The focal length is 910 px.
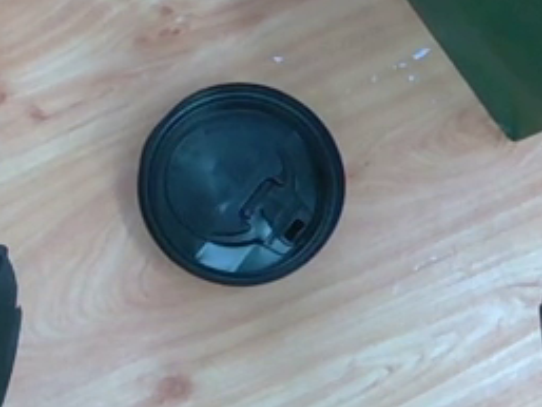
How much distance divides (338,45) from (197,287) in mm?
135

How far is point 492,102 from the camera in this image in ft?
1.416

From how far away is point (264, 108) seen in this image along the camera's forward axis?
1.377ft

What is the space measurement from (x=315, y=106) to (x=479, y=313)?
126 mm

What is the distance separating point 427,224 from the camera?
17.19 inches

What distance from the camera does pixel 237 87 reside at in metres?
0.418

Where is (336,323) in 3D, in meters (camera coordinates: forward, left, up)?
(0.429, -0.031, -0.056)

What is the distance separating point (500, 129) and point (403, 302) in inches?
3.82

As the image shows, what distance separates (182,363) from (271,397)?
0.044m

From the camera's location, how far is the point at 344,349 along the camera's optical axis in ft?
1.405

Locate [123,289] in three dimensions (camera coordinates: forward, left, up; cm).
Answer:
(42.3, 6.8, -3.9)

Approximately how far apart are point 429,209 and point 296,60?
0.096m

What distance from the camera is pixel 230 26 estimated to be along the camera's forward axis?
1.441ft

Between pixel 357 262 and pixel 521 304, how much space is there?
0.082 metres

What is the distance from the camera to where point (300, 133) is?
1.380 feet

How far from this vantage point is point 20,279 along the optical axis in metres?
0.420

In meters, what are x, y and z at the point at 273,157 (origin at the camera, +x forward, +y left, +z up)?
(0.419, -0.001, 0.022)

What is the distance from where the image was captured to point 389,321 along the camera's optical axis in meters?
0.431
